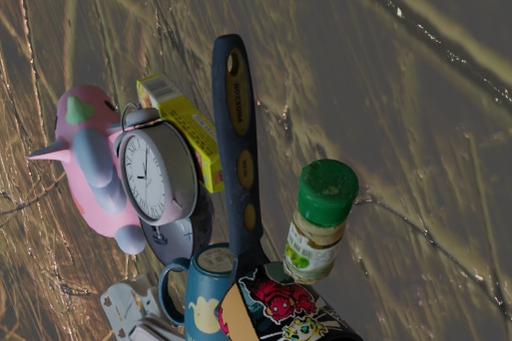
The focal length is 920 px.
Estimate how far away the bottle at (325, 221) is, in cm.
67.5
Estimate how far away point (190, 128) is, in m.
0.843
